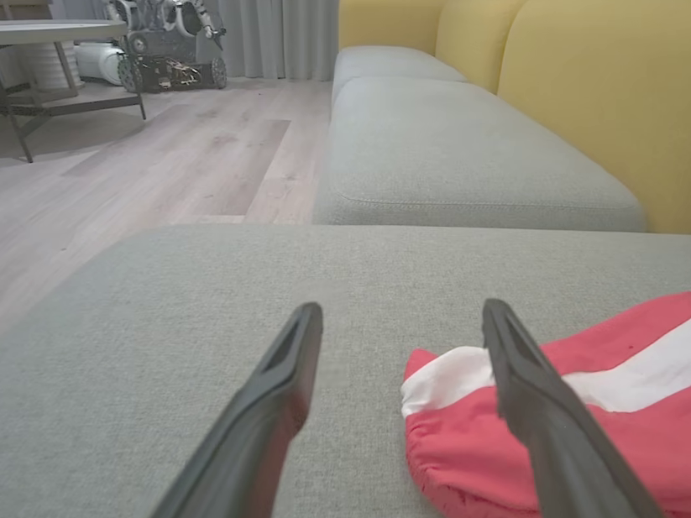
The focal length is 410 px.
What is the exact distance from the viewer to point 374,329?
306 millimetres

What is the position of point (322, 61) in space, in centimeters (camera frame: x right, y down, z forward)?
(-18.0, -164.9, 354.1)

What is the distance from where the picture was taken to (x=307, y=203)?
1.428m

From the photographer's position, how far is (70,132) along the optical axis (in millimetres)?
2109

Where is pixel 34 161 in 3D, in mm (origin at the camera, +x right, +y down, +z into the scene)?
(-1217, -381, 1754)

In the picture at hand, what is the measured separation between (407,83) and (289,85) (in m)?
2.247

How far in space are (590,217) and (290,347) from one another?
675mm

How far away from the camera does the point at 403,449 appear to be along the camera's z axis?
8.79 inches

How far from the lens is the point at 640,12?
75.2 cm

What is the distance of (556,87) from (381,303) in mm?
1021

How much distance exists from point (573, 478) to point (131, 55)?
10.604ft

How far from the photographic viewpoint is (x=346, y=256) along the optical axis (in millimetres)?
408

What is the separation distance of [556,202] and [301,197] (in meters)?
0.988

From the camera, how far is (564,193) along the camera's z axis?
2.085ft

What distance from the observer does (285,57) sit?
11.580ft

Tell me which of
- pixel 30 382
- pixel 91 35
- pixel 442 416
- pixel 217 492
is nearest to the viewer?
pixel 217 492

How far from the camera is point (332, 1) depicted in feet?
10.893

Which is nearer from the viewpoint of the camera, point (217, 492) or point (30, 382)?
point (217, 492)

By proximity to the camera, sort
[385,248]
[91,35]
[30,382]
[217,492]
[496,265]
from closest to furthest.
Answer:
[217,492]
[30,382]
[496,265]
[385,248]
[91,35]

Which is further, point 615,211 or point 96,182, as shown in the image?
point 96,182

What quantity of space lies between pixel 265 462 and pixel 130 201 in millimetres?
1537

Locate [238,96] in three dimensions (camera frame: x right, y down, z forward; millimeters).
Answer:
(-711, -1101, 2930)

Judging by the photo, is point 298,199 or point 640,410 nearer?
point 640,410
